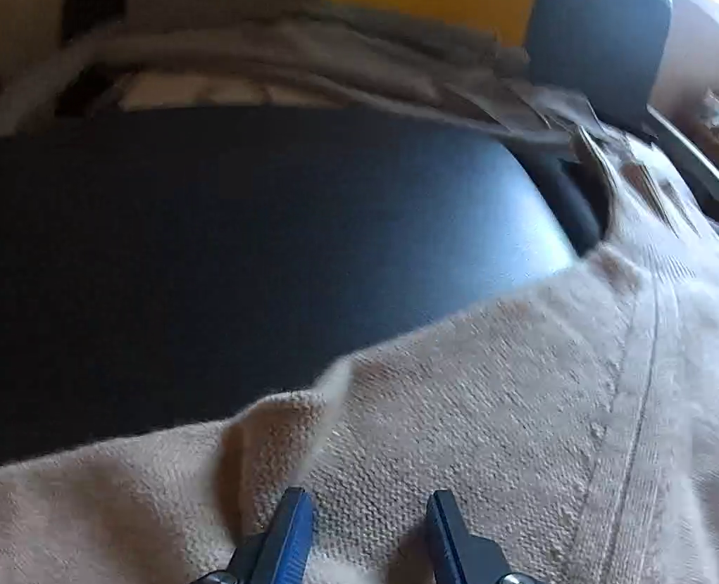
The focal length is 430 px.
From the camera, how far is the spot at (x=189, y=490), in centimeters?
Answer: approx. 10.8 cm
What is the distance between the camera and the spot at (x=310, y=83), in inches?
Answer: approx. 21.7 in
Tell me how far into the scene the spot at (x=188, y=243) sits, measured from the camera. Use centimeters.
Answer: approx. 19.3 cm
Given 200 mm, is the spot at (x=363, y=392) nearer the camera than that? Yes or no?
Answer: yes
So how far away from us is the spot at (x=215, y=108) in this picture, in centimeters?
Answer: approx. 30.1 cm
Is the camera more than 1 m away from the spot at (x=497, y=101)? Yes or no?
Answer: no
